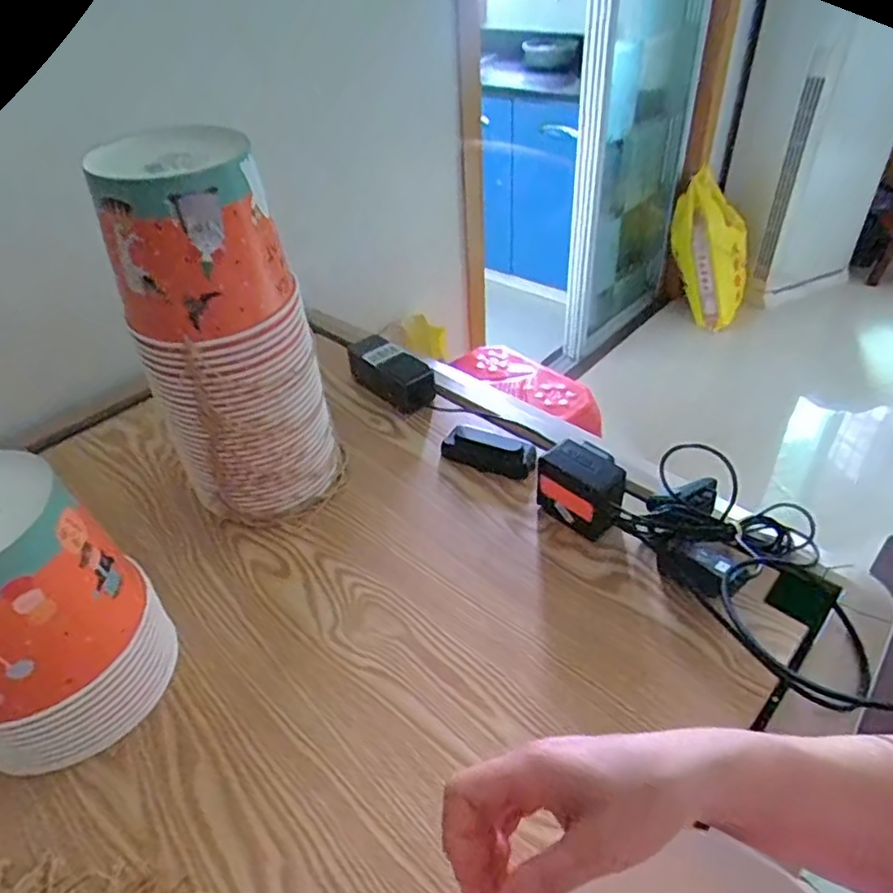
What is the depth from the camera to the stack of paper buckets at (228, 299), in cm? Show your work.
Edge pixels: (156, 128), (286, 515)
Real span across the view ≈ 40.3 cm
Apparent span = √((286 - 156)² + (515 - 128)²) = 408 px
Focal length ≈ 640 px
Depth = focal length × real span / apparent span = 640 × 40.3 / 408 = 63.2 cm
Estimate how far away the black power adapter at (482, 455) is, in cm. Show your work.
Edge pixels: (442, 441), (534, 465)
Real span across the view ≈ 11.1 cm
Apparent span = √((534 - 442)² + (465 - 441)²) = 95 px
Depth = focal length × real span / apparent span = 640 × 11.1 / 95 = 74.8 cm
